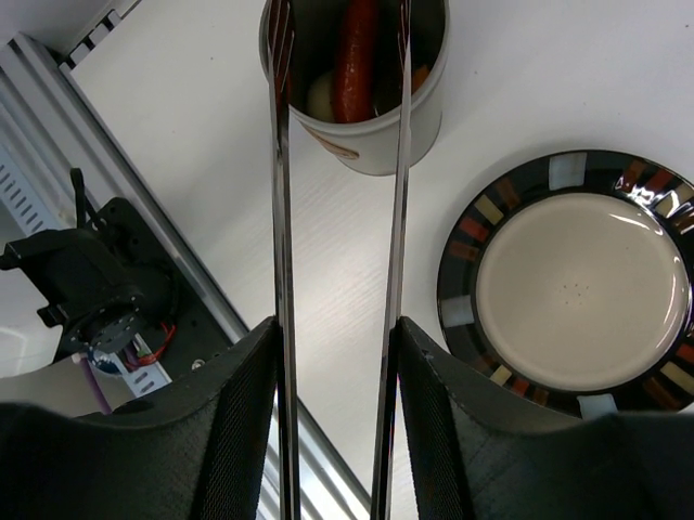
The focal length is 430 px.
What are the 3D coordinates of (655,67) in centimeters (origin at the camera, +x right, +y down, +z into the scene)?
(24.5, -15.6, 33.4)

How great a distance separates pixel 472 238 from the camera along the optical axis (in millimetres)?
344

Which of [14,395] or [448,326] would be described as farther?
[14,395]

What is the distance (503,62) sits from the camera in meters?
0.355

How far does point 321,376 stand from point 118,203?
261mm

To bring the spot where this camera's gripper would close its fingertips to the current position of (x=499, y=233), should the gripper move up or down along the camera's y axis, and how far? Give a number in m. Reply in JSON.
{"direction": "up", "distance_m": 0.045}

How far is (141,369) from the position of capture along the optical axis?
42.3 cm

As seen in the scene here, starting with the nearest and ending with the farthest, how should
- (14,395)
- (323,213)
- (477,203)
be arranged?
(477,203)
(323,213)
(14,395)

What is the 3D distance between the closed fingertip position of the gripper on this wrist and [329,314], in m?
0.243

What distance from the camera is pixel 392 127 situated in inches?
9.30

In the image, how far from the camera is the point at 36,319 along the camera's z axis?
0.253 m

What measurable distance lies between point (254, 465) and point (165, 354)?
353mm

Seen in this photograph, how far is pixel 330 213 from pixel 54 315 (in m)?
0.222

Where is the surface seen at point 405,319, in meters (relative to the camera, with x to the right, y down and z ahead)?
(0.020, 0.019, 0.144)

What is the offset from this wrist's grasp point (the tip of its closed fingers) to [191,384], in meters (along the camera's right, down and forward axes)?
(-0.028, 0.004, -0.063)

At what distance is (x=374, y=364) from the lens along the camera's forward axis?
0.385 meters

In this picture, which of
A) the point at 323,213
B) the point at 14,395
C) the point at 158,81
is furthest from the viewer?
the point at 14,395

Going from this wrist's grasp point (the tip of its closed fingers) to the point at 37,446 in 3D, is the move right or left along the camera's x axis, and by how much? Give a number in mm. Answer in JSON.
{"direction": "left", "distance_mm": 22}

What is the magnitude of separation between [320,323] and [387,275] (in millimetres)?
76

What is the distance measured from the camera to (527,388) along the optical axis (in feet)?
1.130

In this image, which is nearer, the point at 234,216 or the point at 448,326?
the point at 448,326

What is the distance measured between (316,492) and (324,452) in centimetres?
4.0

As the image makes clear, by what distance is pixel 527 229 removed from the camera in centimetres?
34.5

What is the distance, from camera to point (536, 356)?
1.141 ft

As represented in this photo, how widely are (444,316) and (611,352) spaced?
137 mm

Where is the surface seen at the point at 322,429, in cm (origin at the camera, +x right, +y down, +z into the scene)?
(-2.3, 15.5, 39.6)

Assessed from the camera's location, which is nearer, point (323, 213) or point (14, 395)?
point (323, 213)
